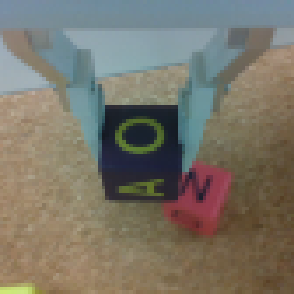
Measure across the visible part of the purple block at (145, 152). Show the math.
True size ≈ 3.8 cm
Opposite edges: (103, 152), (180, 152)
Size in pixels = 180 - 103 = 77 px
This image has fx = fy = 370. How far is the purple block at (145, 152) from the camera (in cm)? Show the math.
Depth = focal length * true size / size in pixels = 370 * 3.8 / 77 = 18.3 cm
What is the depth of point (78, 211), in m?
0.27
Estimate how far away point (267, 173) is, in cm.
26.7
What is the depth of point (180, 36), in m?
0.33
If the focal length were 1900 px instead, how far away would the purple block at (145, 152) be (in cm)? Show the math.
Depth = focal length * true size / size in pixels = 1900 * 3.8 / 77 = 93.8 cm
